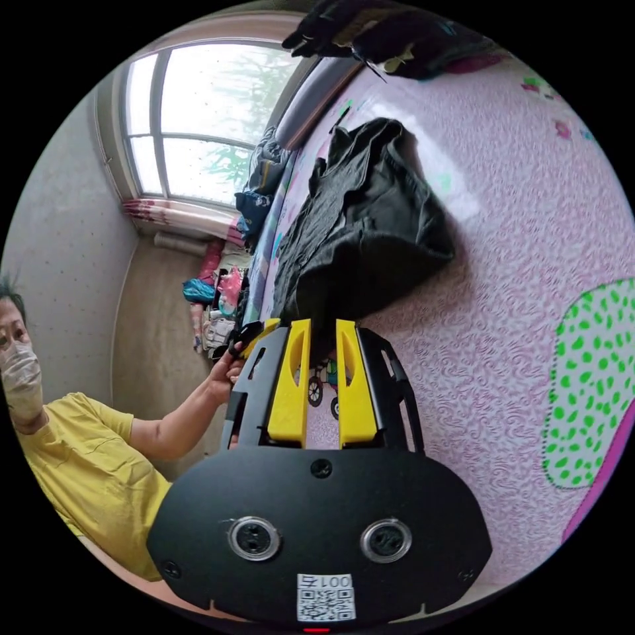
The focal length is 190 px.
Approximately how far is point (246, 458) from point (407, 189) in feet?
0.903

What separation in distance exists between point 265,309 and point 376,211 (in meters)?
0.730

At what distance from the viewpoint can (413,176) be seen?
0.517 ft

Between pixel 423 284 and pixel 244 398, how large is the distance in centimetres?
17.2

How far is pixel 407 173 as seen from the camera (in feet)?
0.560

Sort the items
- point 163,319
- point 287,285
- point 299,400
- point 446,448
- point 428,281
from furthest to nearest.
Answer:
1. point 163,319
2. point 287,285
3. point 428,281
4. point 446,448
5. point 299,400

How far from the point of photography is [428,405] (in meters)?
0.134

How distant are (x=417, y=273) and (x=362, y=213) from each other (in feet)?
0.552

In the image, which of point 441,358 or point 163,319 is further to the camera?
point 163,319

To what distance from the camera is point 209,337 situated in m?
1.968

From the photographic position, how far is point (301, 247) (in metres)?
0.463

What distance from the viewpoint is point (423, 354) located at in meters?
0.149

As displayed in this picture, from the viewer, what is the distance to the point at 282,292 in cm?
60.1

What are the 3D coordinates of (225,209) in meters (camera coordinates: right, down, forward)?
(-1.491, -1.802, 2.379)

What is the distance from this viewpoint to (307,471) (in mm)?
43

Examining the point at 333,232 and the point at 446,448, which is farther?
the point at 333,232

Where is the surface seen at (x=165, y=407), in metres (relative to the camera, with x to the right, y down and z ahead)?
(-2.587, 1.398, 2.288)

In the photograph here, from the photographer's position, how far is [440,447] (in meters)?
0.112

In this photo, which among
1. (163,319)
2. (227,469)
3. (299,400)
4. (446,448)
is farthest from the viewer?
(163,319)

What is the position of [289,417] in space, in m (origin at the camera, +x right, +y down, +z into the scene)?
(-0.012, 0.035, 0.064)

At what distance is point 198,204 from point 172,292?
1563 millimetres

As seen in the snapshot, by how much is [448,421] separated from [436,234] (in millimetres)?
154

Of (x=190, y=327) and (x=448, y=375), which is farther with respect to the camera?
(x=190, y=327)
